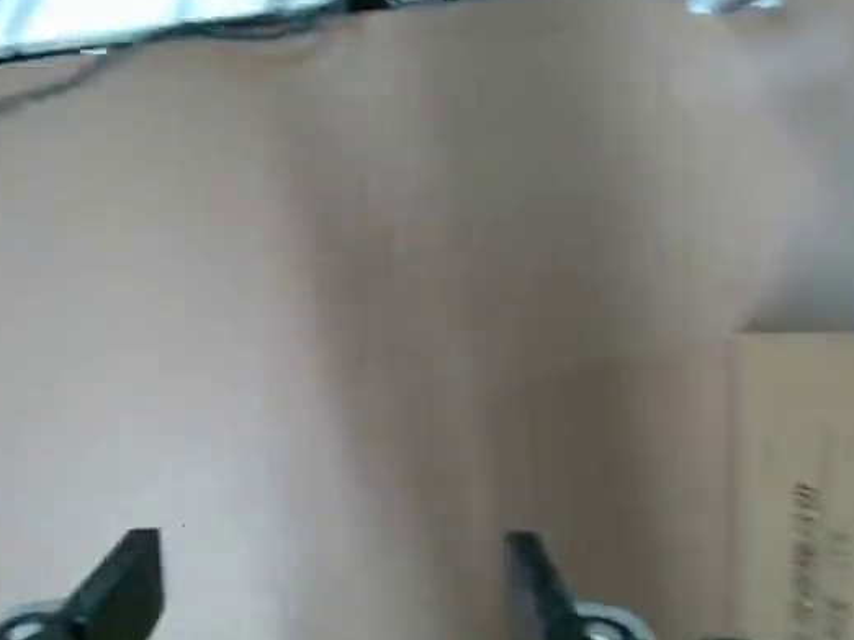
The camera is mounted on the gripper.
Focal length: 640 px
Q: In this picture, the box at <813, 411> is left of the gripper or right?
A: Right.
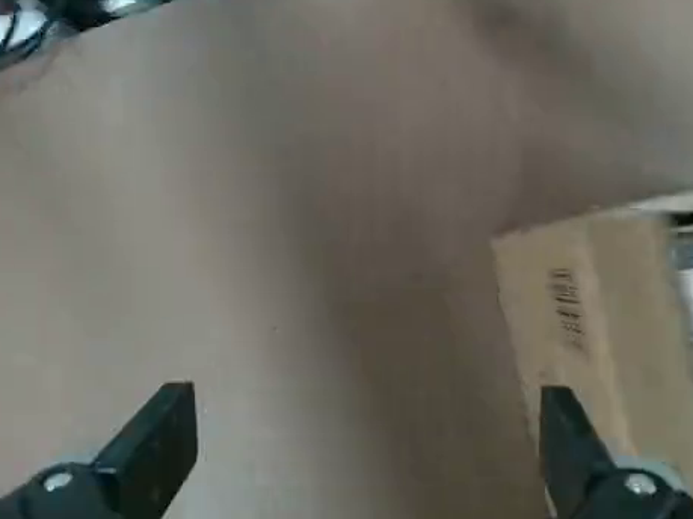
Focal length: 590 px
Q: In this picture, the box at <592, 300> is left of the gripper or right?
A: Right.
